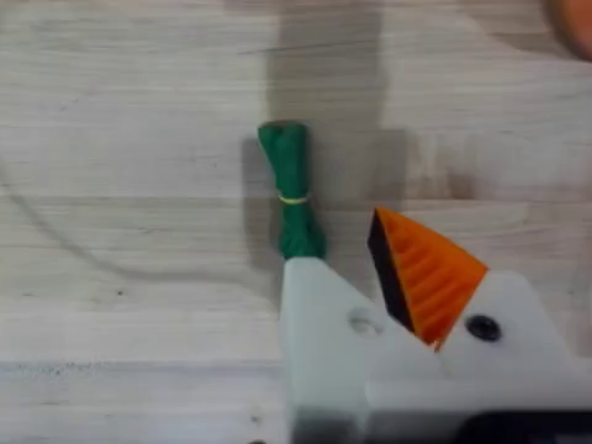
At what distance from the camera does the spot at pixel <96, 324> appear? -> 32.1 centimeters
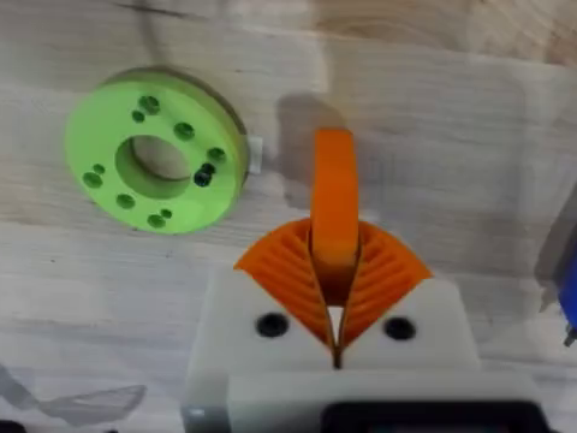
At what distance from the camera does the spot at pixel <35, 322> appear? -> 34.3 centimeters
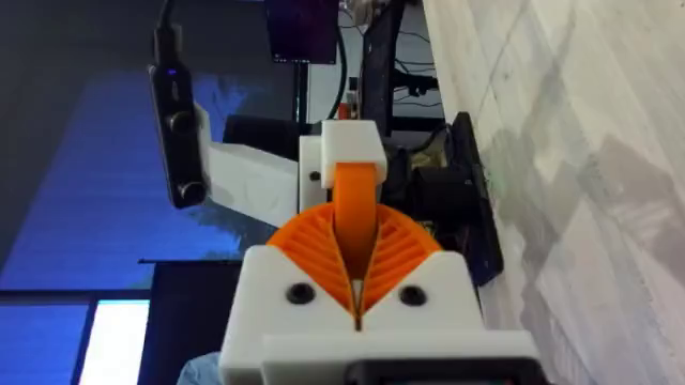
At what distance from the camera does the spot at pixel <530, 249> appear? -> 33.6 centimeters
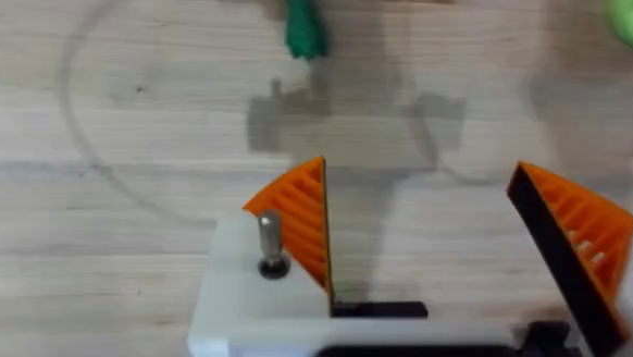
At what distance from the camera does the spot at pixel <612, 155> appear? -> 36.8 centimeters
